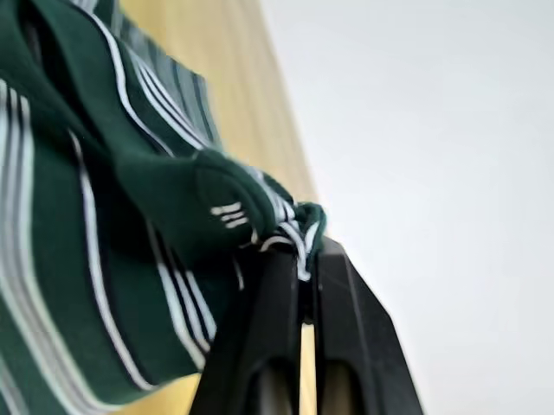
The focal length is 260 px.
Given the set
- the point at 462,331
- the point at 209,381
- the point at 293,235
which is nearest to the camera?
the point at 209,381

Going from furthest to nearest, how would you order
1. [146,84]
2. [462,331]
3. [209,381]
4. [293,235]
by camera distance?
[462,331] → [146,84] → [293,235] → [209,381]

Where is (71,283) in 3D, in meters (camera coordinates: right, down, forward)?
(-0.079, 0.023, 0.100)

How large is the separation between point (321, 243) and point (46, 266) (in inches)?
4.04

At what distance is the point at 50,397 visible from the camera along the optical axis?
98 mm

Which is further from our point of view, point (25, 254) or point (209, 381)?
point (25, 254)

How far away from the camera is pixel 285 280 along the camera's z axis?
0.07 meters

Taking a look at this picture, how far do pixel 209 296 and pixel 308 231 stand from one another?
43 mm

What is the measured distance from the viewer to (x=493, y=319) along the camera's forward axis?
556 millimetres

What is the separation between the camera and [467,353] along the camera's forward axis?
570 mm

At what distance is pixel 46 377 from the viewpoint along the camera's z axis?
97 mm

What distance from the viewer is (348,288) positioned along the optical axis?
0.208ft

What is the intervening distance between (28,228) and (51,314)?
0.03 meters

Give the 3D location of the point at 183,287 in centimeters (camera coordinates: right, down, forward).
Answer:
(-3.5, 2.4, 9.5)

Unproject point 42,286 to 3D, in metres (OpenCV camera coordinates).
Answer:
(-0.088, 0.024, 0.097)

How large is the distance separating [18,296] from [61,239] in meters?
0.02

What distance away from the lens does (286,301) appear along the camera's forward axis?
2.41 inches

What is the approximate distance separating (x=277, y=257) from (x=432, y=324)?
0.66m

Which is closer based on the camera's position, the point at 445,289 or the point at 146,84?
the point at 146,84

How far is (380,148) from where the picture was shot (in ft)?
1.98

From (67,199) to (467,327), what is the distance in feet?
2.36

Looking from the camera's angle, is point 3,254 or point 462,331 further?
point 462,331

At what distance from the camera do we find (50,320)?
0.319 feet
